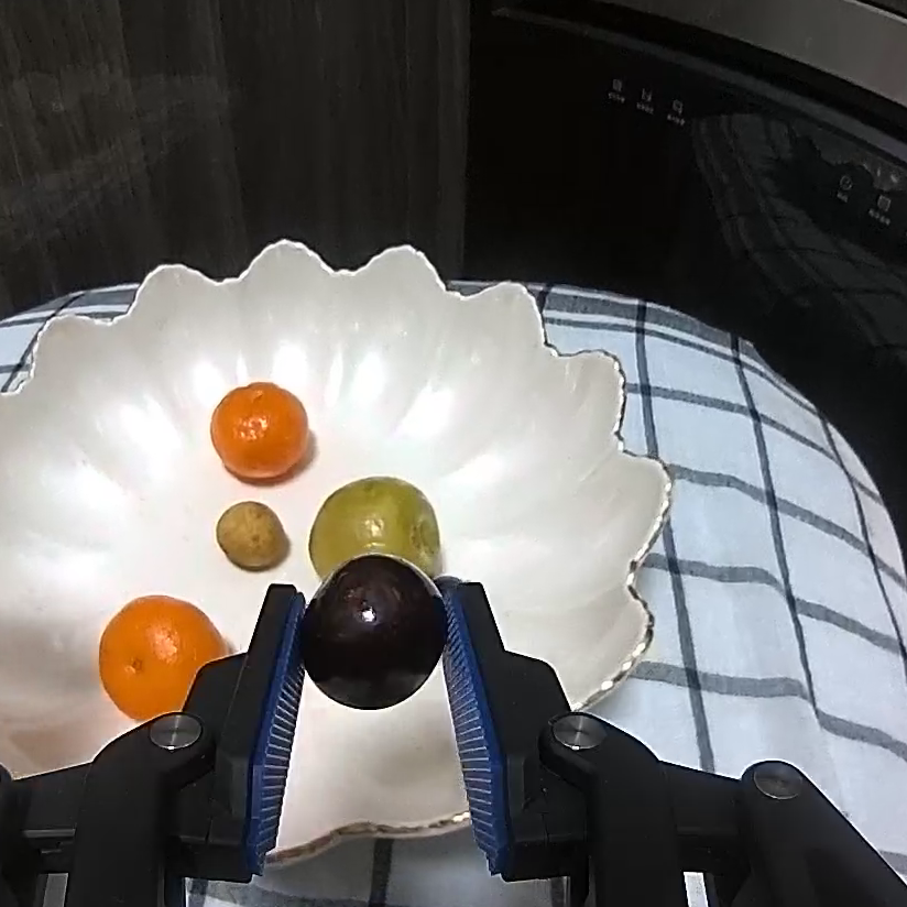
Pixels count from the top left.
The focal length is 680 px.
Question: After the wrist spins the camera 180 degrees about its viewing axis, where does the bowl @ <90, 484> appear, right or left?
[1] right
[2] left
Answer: [1] right

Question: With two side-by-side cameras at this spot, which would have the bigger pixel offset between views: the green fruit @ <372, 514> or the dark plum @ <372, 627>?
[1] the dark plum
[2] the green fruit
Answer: [1] the dark plum

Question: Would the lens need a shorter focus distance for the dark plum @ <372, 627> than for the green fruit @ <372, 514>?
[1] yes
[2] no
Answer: [1] yes

